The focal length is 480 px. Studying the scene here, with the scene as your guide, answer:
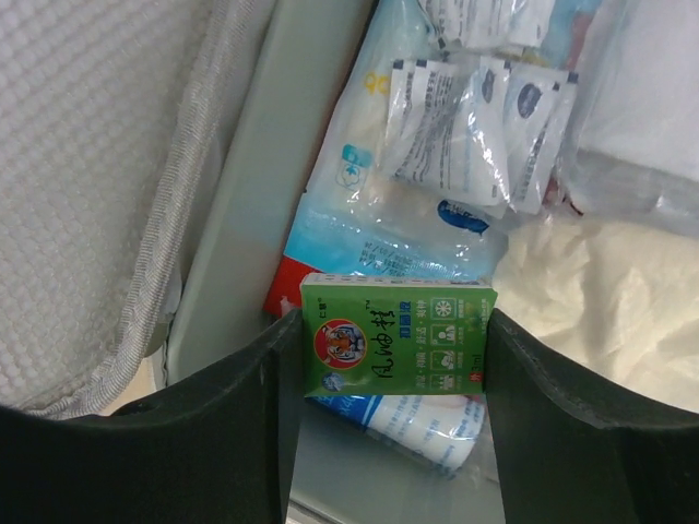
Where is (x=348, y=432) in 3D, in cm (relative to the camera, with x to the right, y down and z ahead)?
(0.0, 7.3, 20.1)

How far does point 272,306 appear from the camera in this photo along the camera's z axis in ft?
0.742

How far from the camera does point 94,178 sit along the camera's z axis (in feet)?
0.431

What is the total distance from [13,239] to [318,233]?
0.352ft

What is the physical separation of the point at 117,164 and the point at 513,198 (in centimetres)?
12.1

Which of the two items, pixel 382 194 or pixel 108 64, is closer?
pixel 108 64

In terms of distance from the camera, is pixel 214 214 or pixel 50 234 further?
pixel 214 214

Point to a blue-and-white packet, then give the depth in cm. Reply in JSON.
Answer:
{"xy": [399, 246], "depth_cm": 19.6}

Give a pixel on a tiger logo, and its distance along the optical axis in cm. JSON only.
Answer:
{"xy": [341, 344], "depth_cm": 13.5}

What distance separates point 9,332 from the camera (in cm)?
13.6

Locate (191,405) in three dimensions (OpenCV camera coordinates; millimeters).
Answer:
(-25, 23, 77)

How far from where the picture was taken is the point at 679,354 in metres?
0.147

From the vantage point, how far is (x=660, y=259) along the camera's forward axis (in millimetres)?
146

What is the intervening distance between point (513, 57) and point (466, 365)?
0.105m

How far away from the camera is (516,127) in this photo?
156mm

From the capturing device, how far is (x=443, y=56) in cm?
16.7

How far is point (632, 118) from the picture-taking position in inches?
5.87

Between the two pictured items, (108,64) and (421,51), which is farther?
(421,51)

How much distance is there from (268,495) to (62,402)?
0.083 m

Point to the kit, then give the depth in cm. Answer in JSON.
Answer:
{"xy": [240, 218], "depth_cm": 17.3}
